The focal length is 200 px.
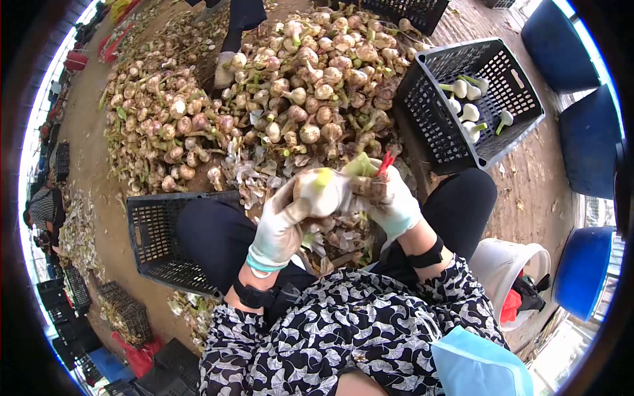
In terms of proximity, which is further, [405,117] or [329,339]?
[405,117]

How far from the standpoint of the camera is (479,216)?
29.6 centimetres

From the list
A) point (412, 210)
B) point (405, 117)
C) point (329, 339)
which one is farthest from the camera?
point (405, 117)

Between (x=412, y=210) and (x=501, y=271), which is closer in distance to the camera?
(x=412, y=210)

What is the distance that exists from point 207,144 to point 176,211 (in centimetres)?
31.8

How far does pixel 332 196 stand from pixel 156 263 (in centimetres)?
84.6

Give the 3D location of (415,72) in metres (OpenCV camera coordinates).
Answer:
(0.223, -0.277, 0.379)

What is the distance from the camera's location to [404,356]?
5.77 inches

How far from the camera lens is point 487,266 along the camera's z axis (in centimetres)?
39.3

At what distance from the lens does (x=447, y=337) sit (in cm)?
11.8

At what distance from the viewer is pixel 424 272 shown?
27.6 centimetres

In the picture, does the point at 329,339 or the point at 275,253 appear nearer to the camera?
the point at 329,339

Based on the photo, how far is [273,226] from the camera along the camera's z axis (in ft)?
0.811

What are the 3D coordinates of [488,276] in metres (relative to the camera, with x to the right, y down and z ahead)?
(0.450, 0.230, 0.366)

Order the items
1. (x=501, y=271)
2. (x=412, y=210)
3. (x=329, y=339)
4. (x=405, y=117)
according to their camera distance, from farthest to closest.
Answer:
(x=405, y=117)
(x=501, y=271)
(x=412, y=210)
(x=329, y=339)

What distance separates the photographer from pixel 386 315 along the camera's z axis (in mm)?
214

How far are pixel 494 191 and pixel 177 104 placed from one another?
885 mm

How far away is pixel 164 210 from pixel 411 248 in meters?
0.899

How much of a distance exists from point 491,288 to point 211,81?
4.030 feet

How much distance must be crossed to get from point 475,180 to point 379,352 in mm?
338

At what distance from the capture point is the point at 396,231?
0.274 meters

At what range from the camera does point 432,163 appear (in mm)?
544

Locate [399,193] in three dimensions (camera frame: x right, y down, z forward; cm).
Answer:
(10.4, 0.4, 25.3)
